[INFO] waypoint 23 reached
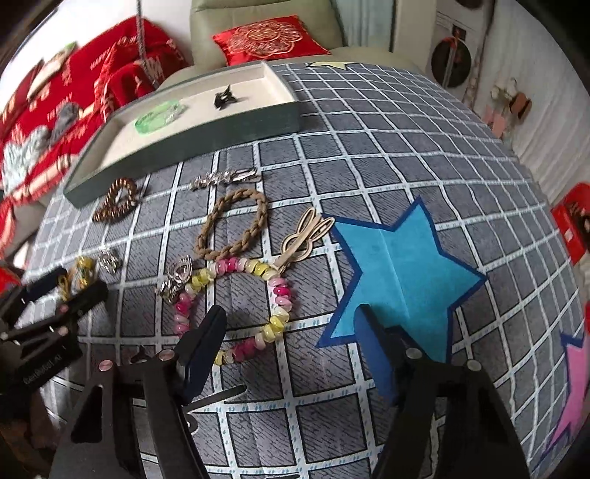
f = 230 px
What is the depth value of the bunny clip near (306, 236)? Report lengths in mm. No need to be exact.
146 millimetres
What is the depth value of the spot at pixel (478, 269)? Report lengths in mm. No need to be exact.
127 millimetres
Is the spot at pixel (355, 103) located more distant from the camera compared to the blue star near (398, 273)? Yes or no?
Yes
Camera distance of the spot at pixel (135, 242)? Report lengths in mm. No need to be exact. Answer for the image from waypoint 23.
156 millimetres
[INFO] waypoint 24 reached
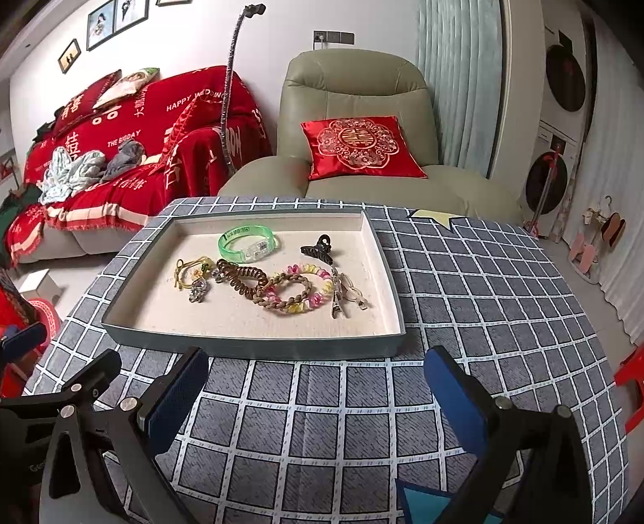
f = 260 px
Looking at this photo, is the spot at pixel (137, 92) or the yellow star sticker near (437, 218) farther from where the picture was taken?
The spot at pixel (137, 92)
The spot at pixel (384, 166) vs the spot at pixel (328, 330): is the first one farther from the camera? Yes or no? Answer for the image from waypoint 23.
Yes
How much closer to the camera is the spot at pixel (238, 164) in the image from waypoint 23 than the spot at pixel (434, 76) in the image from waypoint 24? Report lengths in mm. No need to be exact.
856 millimetres
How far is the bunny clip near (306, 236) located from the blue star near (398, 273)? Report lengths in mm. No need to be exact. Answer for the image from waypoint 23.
64 millimetres
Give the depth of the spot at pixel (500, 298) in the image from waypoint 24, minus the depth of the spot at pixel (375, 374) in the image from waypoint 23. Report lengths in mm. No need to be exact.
188 millimetres
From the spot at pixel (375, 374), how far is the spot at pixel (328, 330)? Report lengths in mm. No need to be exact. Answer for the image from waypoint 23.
44 millimetres
